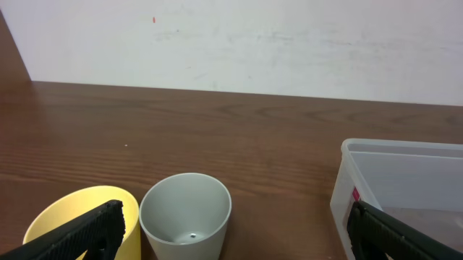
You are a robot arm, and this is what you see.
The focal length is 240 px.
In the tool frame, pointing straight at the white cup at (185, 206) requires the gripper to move down.
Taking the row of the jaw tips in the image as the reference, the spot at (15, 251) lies below it.
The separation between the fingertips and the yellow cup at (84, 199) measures 7in.
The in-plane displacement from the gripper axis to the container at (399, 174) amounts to 8in to the right and 4in down.
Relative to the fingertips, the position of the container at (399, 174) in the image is higher.
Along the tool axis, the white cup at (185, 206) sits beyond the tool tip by 5in.
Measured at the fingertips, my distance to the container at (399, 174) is 11in.
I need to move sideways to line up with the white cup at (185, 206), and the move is 2in to the left.
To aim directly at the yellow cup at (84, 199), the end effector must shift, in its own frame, down.
